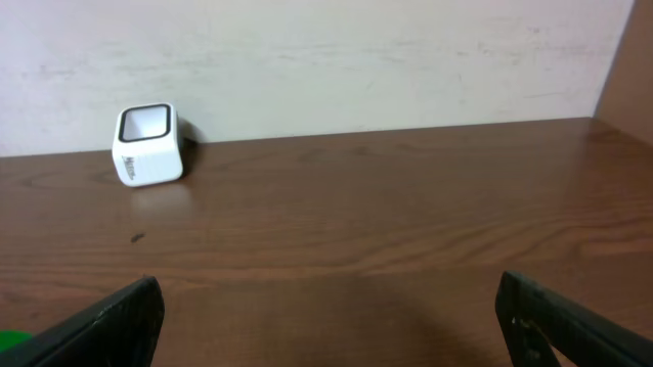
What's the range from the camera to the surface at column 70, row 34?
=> 501 millimeters
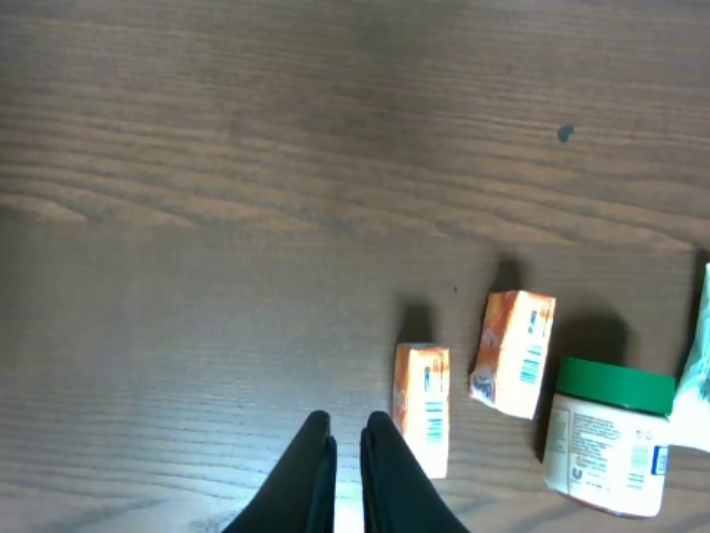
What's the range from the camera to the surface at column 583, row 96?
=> 367 millimeters
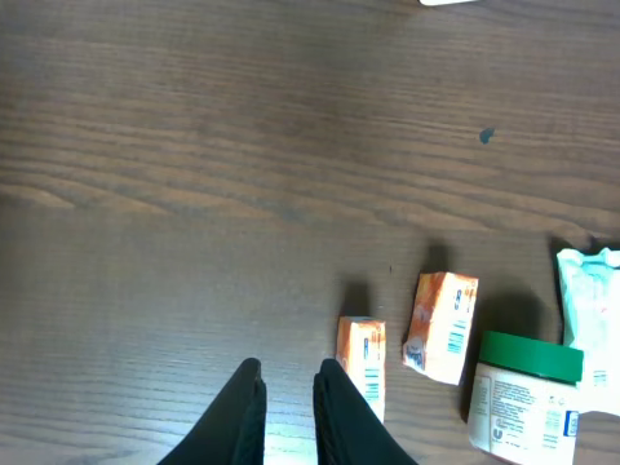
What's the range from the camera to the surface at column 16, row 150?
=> 321 millimeters
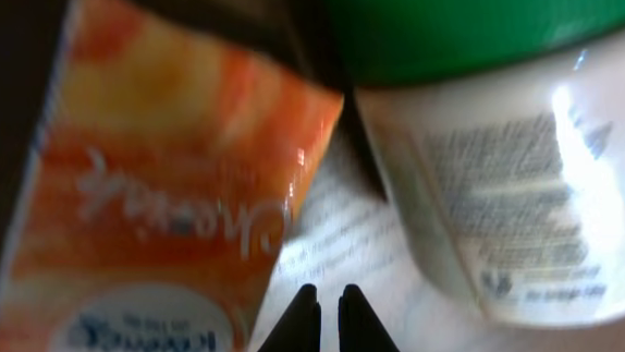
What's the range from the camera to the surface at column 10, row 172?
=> 84 millimeters
